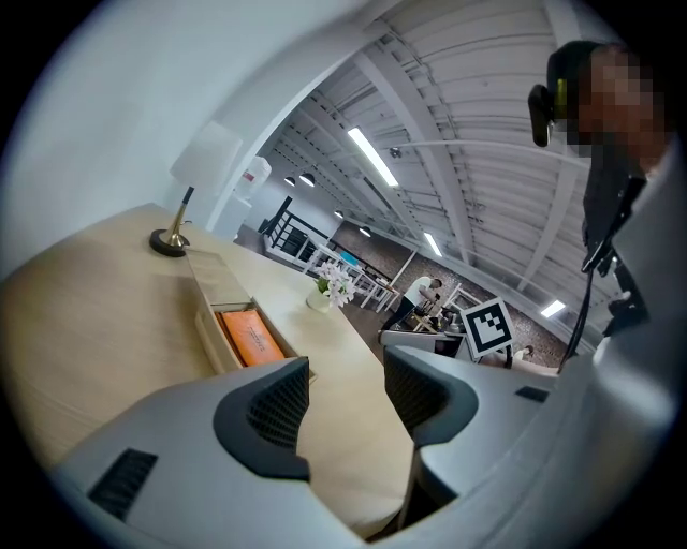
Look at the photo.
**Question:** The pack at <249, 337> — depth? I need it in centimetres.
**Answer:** 23.3 centimetres

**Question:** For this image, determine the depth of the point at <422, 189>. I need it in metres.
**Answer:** 2.964 metres

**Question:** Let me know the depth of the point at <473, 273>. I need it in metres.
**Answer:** 3.940 metres

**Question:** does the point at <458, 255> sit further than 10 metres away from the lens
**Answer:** no

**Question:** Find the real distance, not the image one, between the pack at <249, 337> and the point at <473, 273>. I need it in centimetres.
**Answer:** 534.5 centimetres

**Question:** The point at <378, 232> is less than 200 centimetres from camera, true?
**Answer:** no

